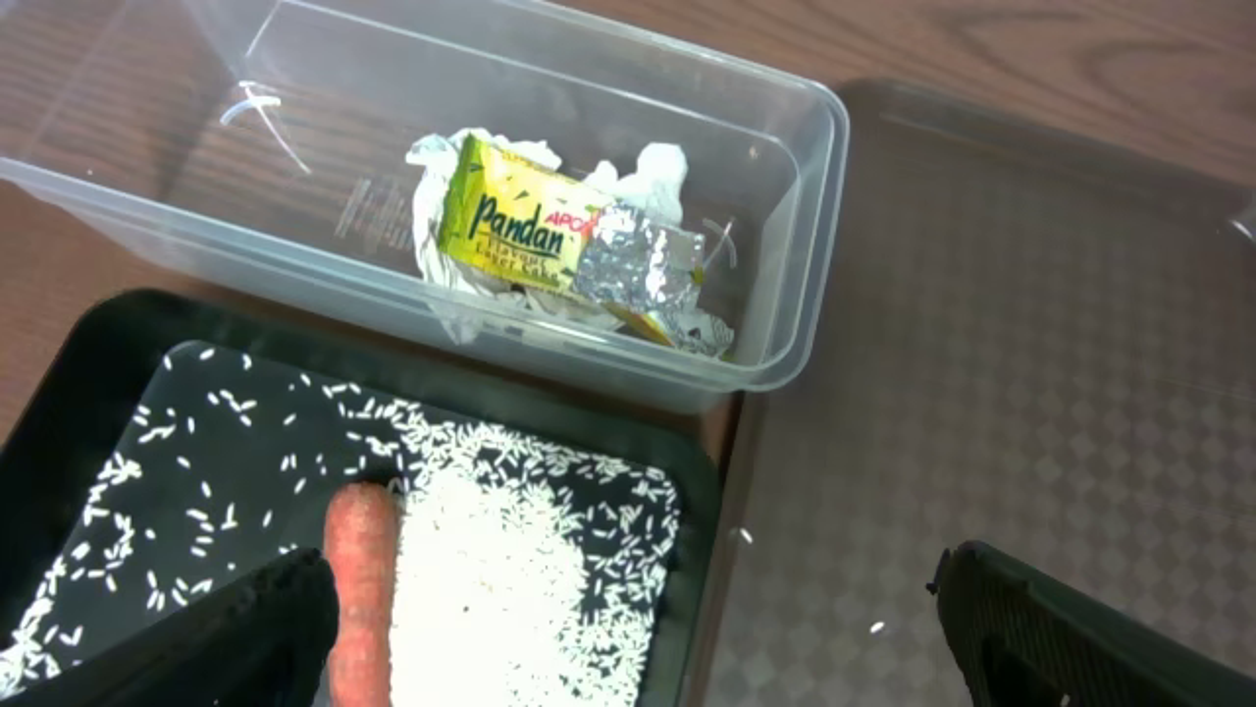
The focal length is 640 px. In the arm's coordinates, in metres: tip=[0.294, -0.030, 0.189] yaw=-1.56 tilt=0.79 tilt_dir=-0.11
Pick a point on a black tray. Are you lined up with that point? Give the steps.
Black tray: at (75, 419)
Going straight down, the gripper lands at: (577, 575)
Gap right in the image ~ -0.208 m
Gap up in the image ~ 0.058 m
Image right, in the arm's axes = (cos(yaw), sin(yaw)) = (cos(-1.56), sin(-1.56)) = (0.011, -1.000)
Image up, in the arm's axes = (-sin(yaw), cos(yaw)) = (1.000, 0.011)
Move = gap right * image right + gap up * image up = -0.208 * (0.011, -1.000) + 0.058 * (1.000, 0.011) = (0.056, 0.209) m
New position = tip + move = (0.294, -0.030) + (0.056, 0.209) = (0.350, 0.179) m
Distance to move = sqrt(0.056**2 + 0.209**2) = 0.216 m
Lined up (within 0.02 m)? 0.216 >= 0.02, so no
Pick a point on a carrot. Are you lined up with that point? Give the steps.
Carrot: at (360, 531)
Going straight down, the gripper lands at: (577, 575)
Gap right in the image ~ -0.087 m
Gap up in the image ~ 0.016 m
Image right, in the arm's axes = (cos(yaw), sin(yaw)) = (cos(-1.56), sin(-1.56)) = (0.011, -1.000)
Image up, in the arm's axes = (-sin(yaw), cos(yaw)) = (1.000, 0.011)
Move = gap right * image right + gap up * image up = -0.087 * (0.011, -1.000) + 0.016 * (1.000, 0.011) = (0.015, 0.087) m
New position = tip + move = (0.294, -0.030) + (0.015, 0.087) = (0.309, 0.057) m
Distance to move = sqrt(0.015**2 + 0.087**2) = 0.088 m
Lined up (within 0.02 m)? 0.088 >= 0.02, so no
